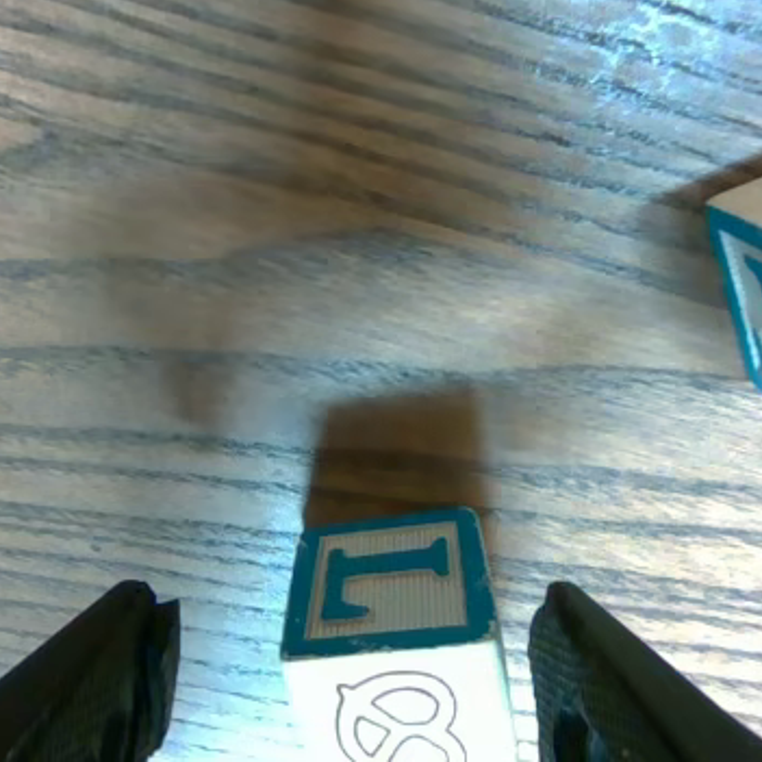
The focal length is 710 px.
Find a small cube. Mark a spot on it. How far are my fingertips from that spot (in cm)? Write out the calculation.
Where the fingertips would meet: at (322, 622), depth: about 9.5 cm
Small cube: at (394, 656), depth: about 8.7 cm
Forward = object depth - fingertip depth = 8.7 - 9.5 = -0.8 cm
Right of the fingertips: about 0.9 cm
Down from the fingertips: about 0.1 cm
Distance = sqrt(forward^2 + right^2 + down^2) = sqrt((-0.8)^2 + 0.9^2 + 0.1^2) = 1.2 cm
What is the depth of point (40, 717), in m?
0.07
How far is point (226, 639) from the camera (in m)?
0.13
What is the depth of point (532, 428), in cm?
11.2
